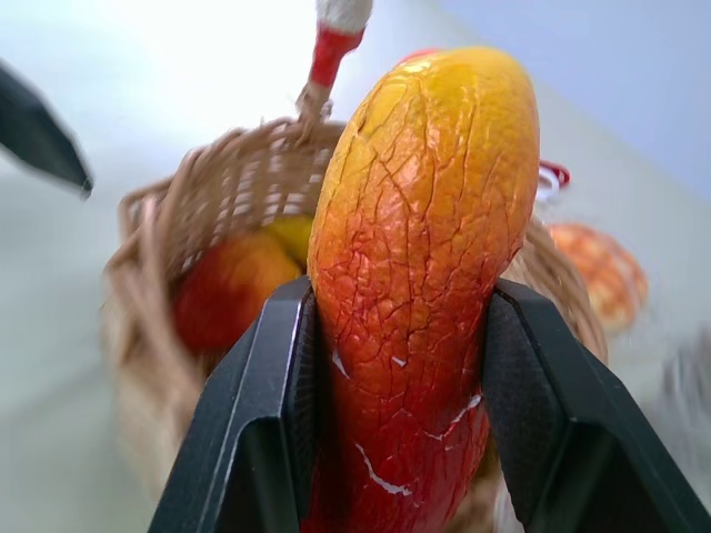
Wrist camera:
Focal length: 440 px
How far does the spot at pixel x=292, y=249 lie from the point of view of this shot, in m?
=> 0.239 m
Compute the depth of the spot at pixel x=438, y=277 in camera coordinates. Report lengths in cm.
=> 7.4 cm
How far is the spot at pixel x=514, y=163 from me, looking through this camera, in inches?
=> 3.1 in
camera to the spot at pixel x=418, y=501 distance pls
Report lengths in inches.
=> 3.2 in
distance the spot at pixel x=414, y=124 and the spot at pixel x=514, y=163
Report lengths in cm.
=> 2.0 cm
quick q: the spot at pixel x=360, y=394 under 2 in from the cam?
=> no
